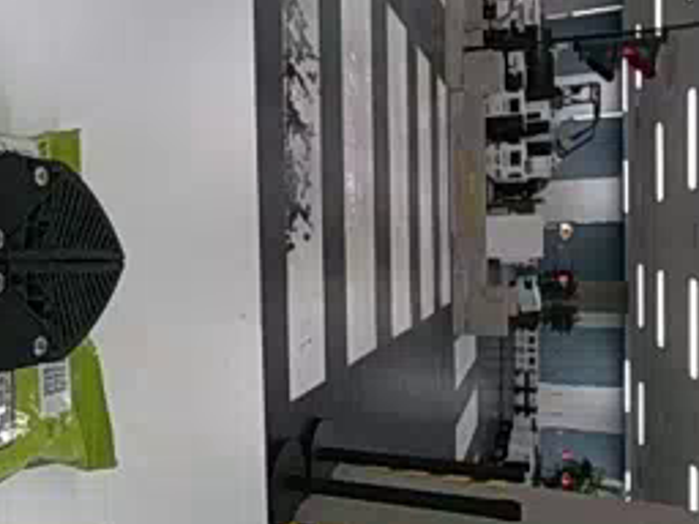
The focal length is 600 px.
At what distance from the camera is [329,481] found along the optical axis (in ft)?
7.330

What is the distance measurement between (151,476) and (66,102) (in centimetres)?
24.0

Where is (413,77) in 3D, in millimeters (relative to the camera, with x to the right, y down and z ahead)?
(489, -1442, 4676)

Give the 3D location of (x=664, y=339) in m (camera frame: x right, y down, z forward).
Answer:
(4.824, 1.199, 9.548)

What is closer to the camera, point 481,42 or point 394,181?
point 394,181

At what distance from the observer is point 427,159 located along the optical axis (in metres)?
5.131

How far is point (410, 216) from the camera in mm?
4578

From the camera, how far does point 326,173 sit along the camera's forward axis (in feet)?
9.260

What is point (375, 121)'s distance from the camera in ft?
11.983

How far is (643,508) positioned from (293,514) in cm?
143.8

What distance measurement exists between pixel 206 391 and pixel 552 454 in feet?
49.480

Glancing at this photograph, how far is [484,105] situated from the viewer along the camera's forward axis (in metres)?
7.886

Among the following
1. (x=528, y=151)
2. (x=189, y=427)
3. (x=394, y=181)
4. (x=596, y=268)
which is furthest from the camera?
(x=596, y=268)

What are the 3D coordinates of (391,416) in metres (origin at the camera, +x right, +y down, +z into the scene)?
(0.272, 1.034, 4.021)

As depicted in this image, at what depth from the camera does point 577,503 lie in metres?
2.551

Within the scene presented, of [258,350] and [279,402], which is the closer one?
[258,350]

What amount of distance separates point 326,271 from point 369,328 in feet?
2.640

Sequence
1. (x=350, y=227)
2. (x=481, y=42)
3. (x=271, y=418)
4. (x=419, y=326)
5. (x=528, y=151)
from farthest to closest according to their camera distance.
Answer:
(x=528, y=151) → (x=481, y=42) → (x=419, y=326) → (x=350, y=227) → (x=271, y=418)

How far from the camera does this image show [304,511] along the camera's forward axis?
2.399 metres

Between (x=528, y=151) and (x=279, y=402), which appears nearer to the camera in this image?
(x=279, y=402)

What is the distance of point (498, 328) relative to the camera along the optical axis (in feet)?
21.316

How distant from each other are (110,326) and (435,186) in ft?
17.316

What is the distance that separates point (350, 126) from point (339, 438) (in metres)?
1.627
